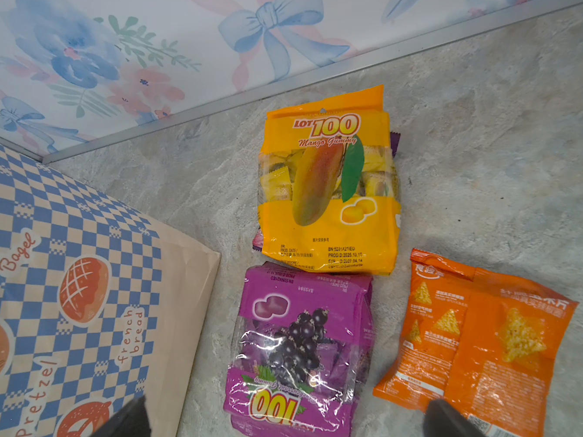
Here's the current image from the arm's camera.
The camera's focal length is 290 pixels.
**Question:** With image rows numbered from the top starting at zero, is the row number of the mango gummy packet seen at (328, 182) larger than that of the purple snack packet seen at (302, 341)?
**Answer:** No.

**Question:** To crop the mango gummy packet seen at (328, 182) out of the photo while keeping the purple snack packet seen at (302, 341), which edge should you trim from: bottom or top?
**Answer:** Top.

